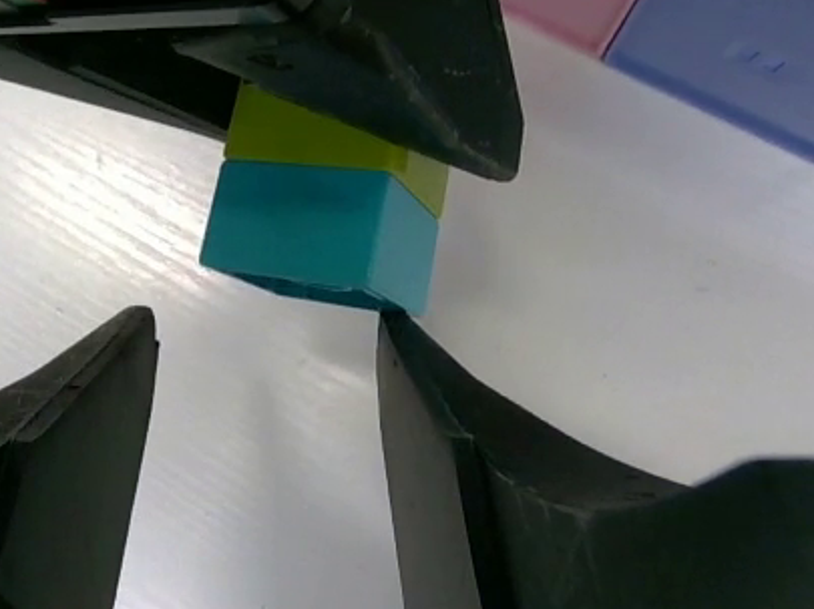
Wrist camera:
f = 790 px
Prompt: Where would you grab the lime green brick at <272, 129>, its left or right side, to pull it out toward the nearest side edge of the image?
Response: left

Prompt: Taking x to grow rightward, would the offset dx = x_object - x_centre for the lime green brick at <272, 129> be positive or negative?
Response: negative

